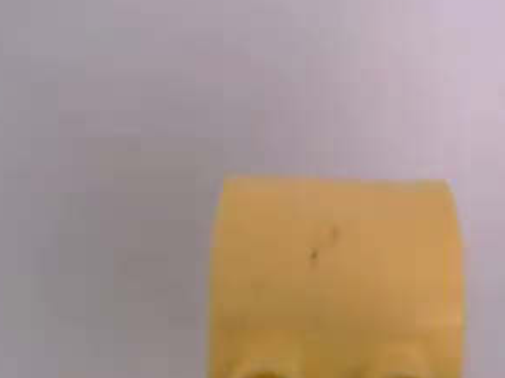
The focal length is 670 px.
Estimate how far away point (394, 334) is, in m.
0.082
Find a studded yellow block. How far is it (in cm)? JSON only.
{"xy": [334, 363], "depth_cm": 8.2}
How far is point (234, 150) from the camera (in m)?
0.229
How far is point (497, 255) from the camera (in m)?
0.233
